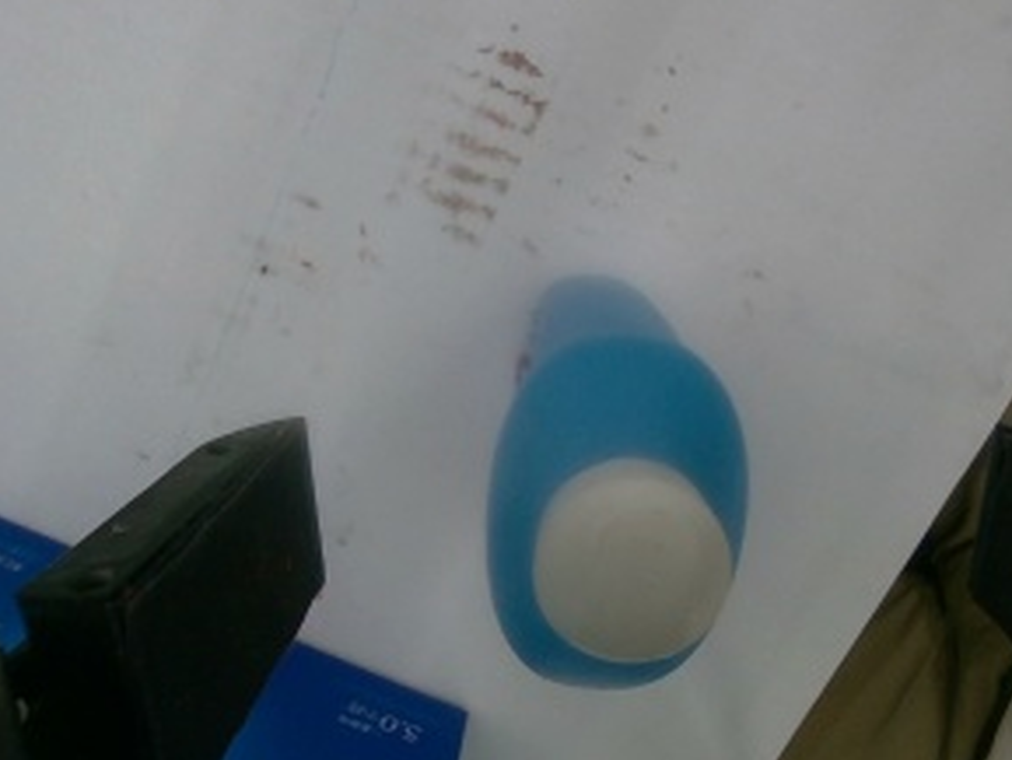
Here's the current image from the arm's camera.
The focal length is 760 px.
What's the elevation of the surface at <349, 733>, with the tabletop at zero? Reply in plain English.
Its height is 1.6 inches.
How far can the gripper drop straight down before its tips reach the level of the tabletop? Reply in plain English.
The drop is 7.6 inches.
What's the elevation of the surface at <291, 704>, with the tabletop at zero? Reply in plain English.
It's 1.4 inches up.
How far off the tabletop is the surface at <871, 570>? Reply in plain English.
Its height is 0.0 inches.
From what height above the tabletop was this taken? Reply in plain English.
The camera is at 11.9 inches.
